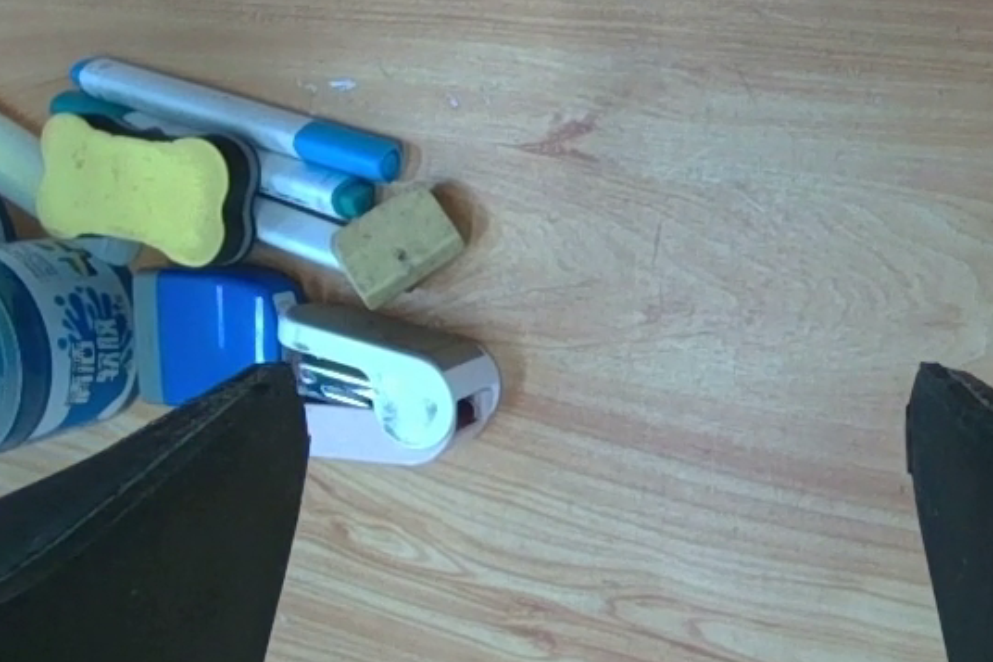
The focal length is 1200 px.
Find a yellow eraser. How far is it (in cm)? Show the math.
Location: (402, 241)
Edges: (348, 275), (445, 214)
Size in pixels = sqrt((445 - 348)**2 + (275 - 214)**2) = 115 px
True size ~ 3.2 cm
Depth = focal length * true size / size in pixels = 1200 * 3.2 / 115 = 33.4 cm
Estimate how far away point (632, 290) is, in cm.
32.4
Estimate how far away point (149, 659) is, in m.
0.100
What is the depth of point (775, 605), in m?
0.318
